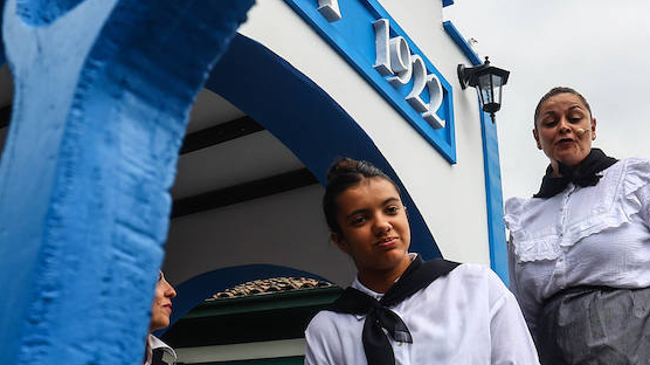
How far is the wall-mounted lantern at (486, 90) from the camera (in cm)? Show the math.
Edge pixels: (457, 67), (501, 96)
Real span ≈ 29.7 cm
Span in pixels = √((501 - 457)² + (96 - 67)²) = 53 px
Focal length ≈ 780 px
Distance = focal length · real span / span in pixels = 780 · 29.7 / 53 = 437.1 cm
